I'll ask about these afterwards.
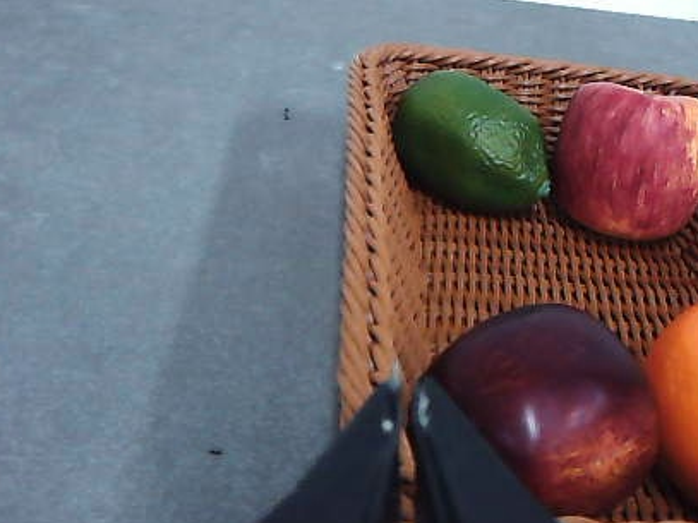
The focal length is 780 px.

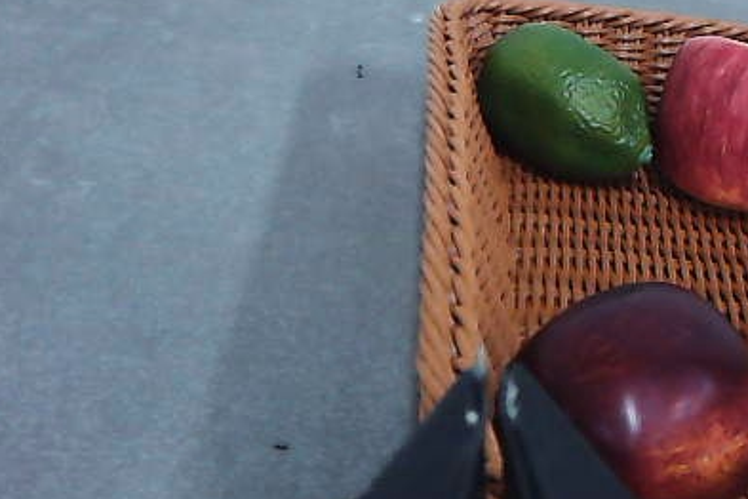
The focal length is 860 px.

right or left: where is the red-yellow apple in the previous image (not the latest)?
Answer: right
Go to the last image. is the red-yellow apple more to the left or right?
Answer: right
